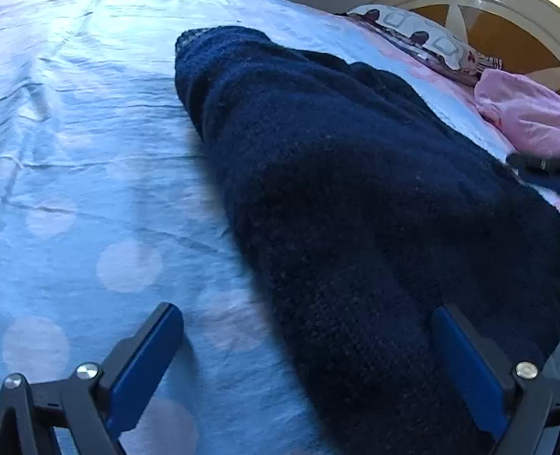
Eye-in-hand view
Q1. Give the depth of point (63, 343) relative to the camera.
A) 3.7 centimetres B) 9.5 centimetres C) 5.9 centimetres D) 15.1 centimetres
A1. B

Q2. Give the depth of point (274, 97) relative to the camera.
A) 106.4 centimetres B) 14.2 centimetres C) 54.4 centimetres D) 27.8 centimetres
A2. B

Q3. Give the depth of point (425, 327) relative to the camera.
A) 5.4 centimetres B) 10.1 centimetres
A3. B

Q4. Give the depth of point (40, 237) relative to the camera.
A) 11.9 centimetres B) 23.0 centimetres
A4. A

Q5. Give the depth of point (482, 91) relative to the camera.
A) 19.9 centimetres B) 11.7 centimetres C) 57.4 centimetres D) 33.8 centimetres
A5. C

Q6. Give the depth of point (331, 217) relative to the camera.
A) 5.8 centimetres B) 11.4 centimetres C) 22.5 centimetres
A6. B

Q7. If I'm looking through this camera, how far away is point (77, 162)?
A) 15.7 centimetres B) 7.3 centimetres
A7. A

